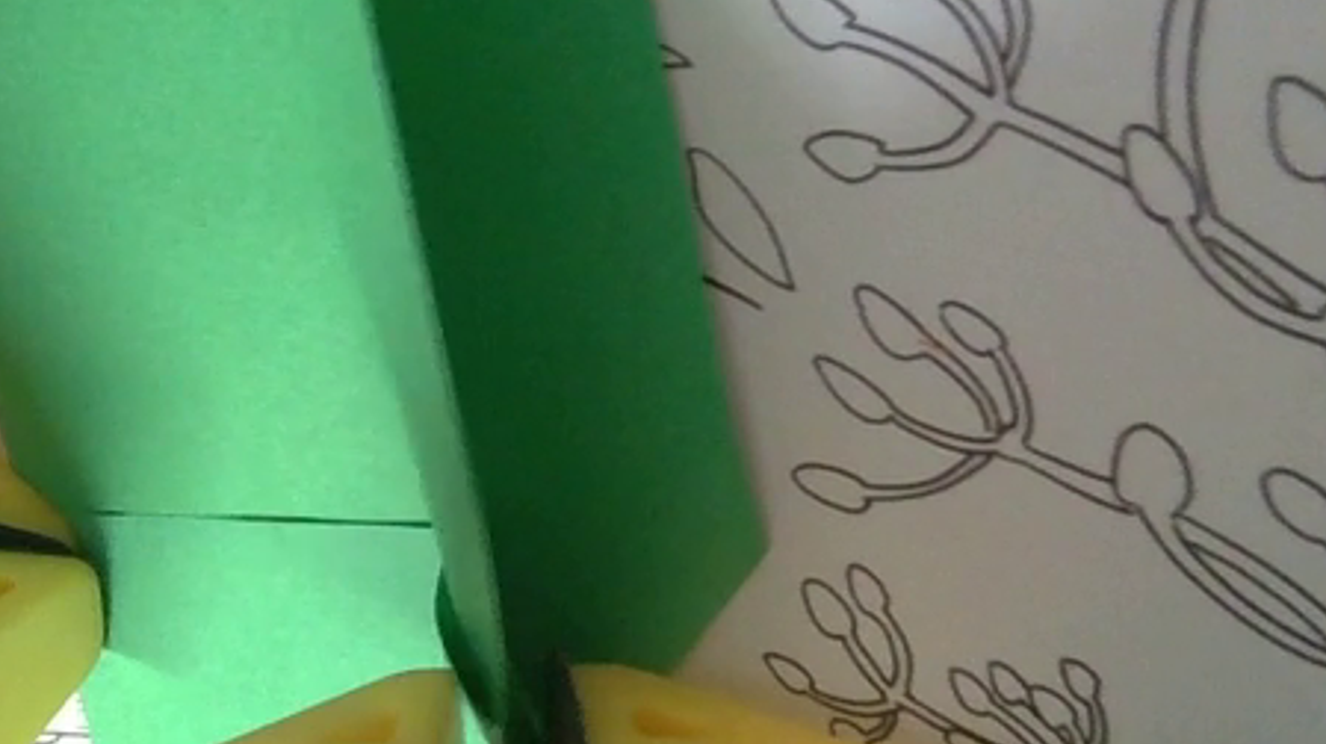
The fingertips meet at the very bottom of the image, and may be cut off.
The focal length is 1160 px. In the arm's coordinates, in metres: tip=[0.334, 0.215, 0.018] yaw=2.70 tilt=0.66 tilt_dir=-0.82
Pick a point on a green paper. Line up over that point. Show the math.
Green paper: at (284, 618)
Where the gripper would land: (513, 718)
Offset right in the image ≈ -0.032 m
Offset up in the image ≈ -0.003 m
Image right, in the arm's axes = (cos(yaw), sin(yaw)) = (cos(2.70), sin(2.70)) = (-0.904, 0.427)
Image up, in the arm's axes = (-sin(yaw), cos(yaw)) = (-0.427, -0.904)
Move = offset right × image right + offset up × image up = -0.032 × (-0.904, 0.427) + (-0.003) × (-0.427, -0.904) = (0.030, -0.011) m
Target = tip + move = (0.334, 0.215) + (0.030, -0.011) = (0.364, 0.204) m
Length of the move = √(0.030² + (-0.011)²) = 0.032 m
Lined up to begin with (within 0.02 m)? 0.032 ≥ 0.02, so no
